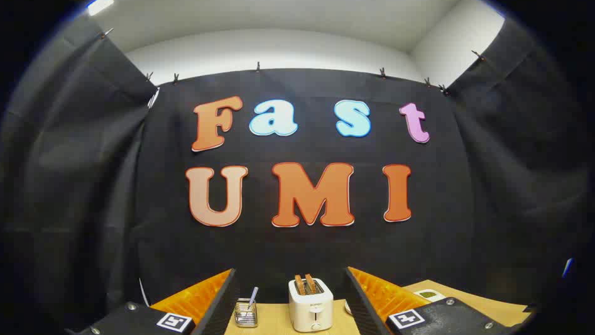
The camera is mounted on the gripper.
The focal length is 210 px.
Input: Compute the depth of the spot at (235, 188) in camera coordinates. Report lengths in meters.
Output: 0.821
Input: Which is nearer to us in this shot, the spot at (318, 146) or the white toaster seen at (310, 303)?
Output: white toaster seen at (310, 303)
Input: How far from the spot at (218, 38) is the white toaster seen at (310, 303) (meters)?
Output: 1.960
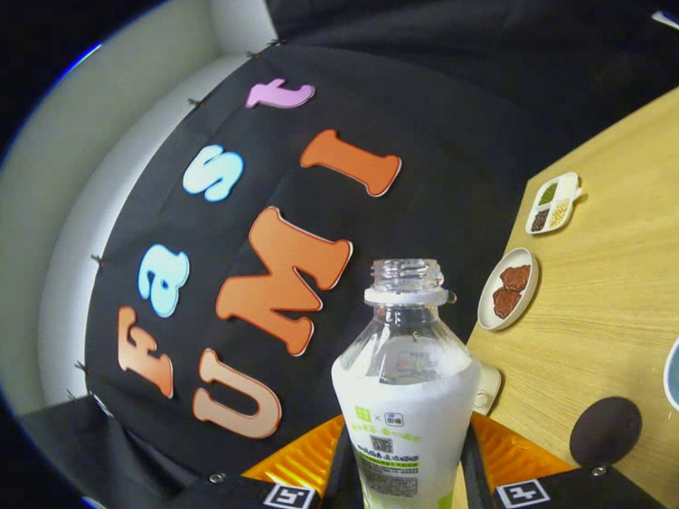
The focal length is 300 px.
Input: Compute the depth of the spot at (174, 305) in camera coordinates. Report lengths in meters.
Output: 0.806
Input: Which is nearer to us in this shot, the small divided dish seen at (553, 202) or the dark round coaster seen at (606, 431)?
Output: dark round coaster
Input: How far from the dark round coaster seen at (606, 431) is the small divided dish seen at (553, 202) (meters)?
Output: 0.505
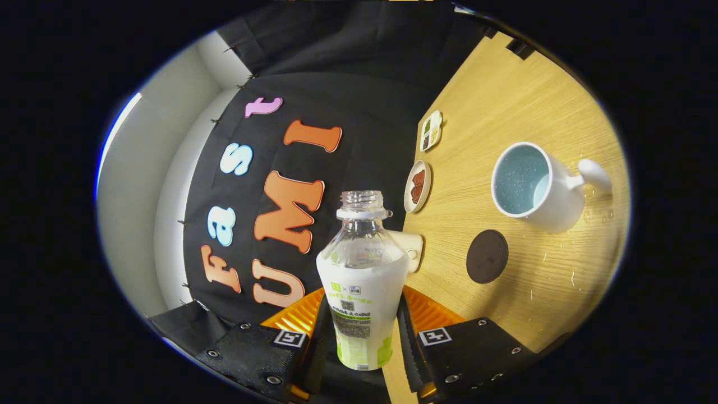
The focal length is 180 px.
Input: Compute the depth of the spot at (419, 243) in camera coordinates. Report lengths in meters.
Output: 0.441
Input: Which is nearer to us in this shot, the dark brown round coaster seen at (487, 256) or the spot at (307, 231)?
Output: dark brown round coaster seen at (487, 256)
Input: How far from the spot at (414, 311) is the dark brown round coaster seen at (487, 256) (meters)?
Output: 0.192
